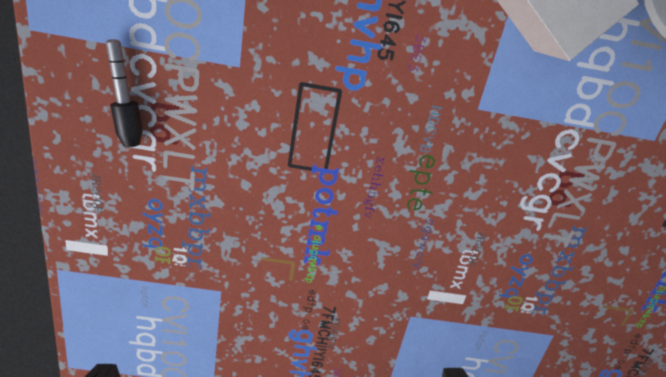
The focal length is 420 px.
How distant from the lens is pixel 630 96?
0.22 m

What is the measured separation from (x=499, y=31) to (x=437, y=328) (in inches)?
7.34

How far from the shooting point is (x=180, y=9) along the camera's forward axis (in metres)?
0.20

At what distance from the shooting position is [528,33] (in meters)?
0.20

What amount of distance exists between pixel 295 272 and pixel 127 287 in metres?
0.11

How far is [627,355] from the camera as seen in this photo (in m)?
0.29

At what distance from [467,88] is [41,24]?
209 mm

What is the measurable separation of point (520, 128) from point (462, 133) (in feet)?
0.10

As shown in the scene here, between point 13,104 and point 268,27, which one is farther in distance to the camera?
point 13,104

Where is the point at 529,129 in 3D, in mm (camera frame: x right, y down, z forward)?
(104, -31, 225)

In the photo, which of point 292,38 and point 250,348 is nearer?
point 292,38

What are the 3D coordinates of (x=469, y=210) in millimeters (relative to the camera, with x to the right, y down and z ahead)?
(79, 12, 245)

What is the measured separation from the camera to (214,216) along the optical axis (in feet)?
0.80

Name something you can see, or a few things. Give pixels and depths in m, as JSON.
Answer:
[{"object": "plug", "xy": [123, 103], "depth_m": 0.207}]

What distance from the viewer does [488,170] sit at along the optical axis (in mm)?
235

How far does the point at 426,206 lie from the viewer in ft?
0.80

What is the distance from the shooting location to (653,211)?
24.7cm
